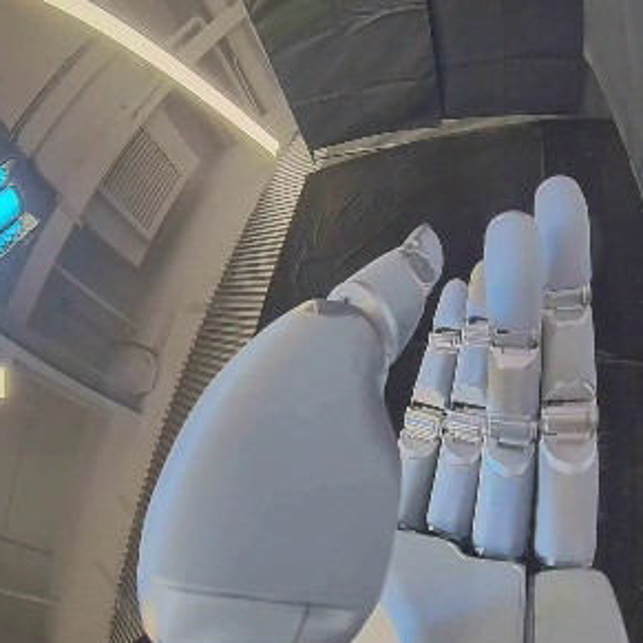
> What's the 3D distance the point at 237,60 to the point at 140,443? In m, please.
It comes to 2.53 m.
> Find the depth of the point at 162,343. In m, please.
About 1.69 m from the camera.
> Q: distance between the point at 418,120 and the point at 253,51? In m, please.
Best guess: 2.01 m.
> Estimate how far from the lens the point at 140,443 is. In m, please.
The point at 140,443 sits about 1.53 m away.
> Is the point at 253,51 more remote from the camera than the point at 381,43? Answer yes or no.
Yes
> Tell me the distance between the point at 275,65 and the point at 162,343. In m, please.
Looks like 1.33 m.
